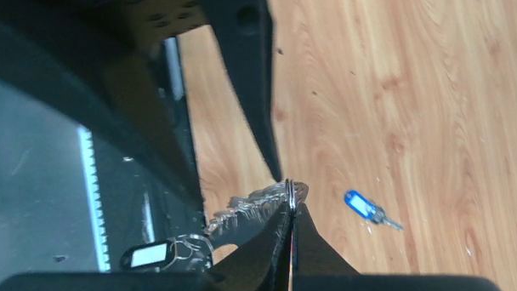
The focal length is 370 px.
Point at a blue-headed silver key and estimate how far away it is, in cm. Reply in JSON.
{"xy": [370, 211], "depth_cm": 50.0}
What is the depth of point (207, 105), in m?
0.479
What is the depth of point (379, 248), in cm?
50.3
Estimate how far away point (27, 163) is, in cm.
43.5
